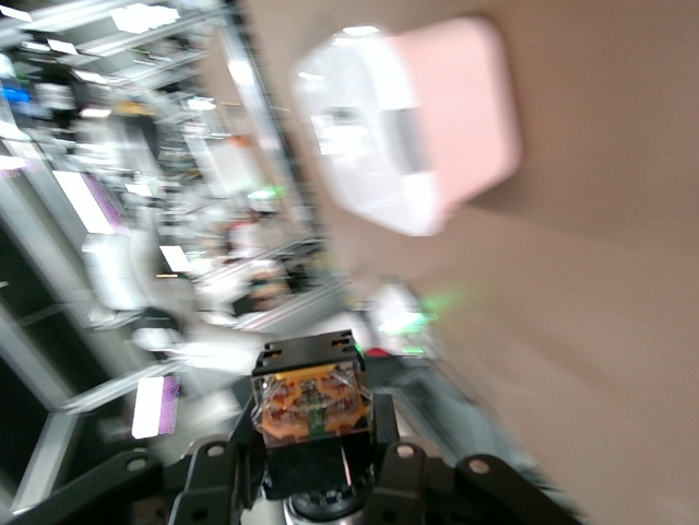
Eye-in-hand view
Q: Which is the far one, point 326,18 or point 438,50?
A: point 326,18
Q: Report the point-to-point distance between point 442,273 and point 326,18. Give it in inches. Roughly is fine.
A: about 22 inches
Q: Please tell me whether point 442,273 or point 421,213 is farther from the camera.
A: point 442,273
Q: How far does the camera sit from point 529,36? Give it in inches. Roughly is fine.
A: about 16 inches
